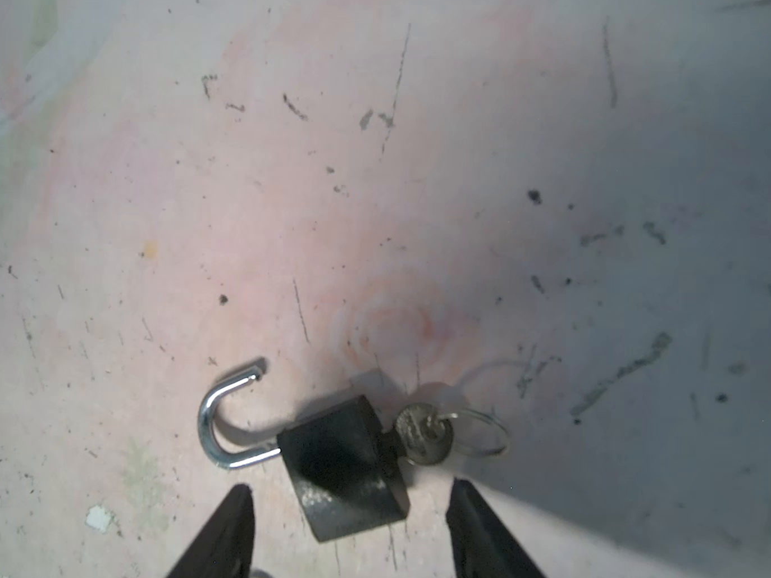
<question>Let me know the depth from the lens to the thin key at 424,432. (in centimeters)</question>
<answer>10.5</answer>
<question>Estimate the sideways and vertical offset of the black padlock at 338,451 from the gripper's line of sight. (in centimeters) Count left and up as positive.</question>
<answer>[0.1, 0.3]</answer>
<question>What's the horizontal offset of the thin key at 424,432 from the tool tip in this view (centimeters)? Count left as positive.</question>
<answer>-2.3</answer>
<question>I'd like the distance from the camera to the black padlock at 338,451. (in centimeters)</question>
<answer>10.4</answer>
